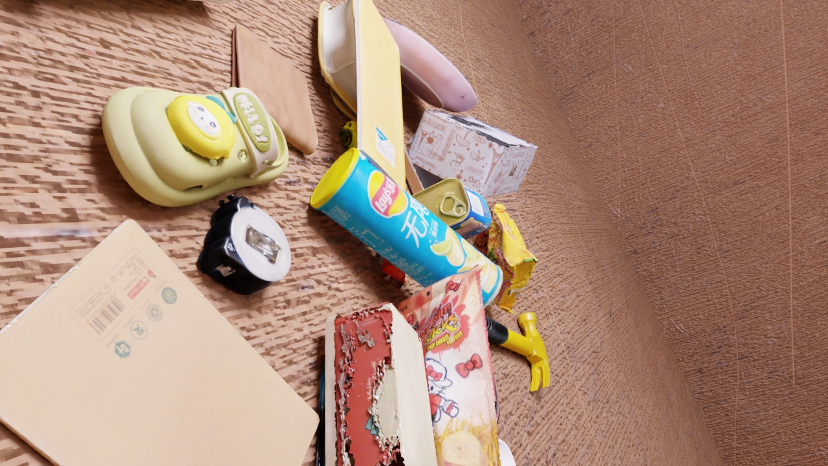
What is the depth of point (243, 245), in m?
0.445
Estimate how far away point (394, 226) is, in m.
0.582
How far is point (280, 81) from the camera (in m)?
0.594
